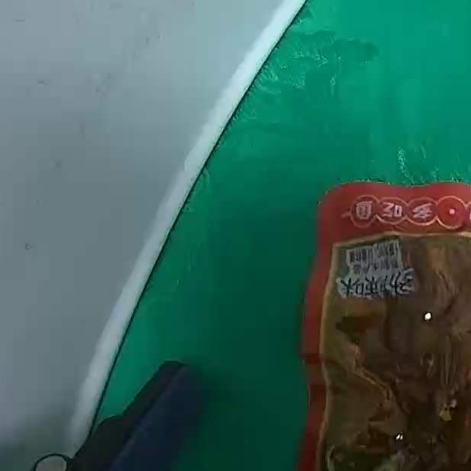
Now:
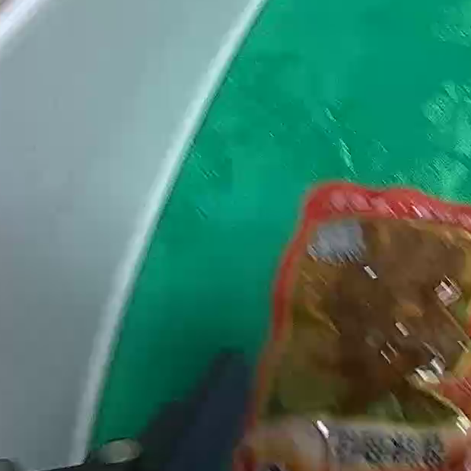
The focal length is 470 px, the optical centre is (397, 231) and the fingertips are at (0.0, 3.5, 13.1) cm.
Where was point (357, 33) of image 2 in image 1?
[466, 18]
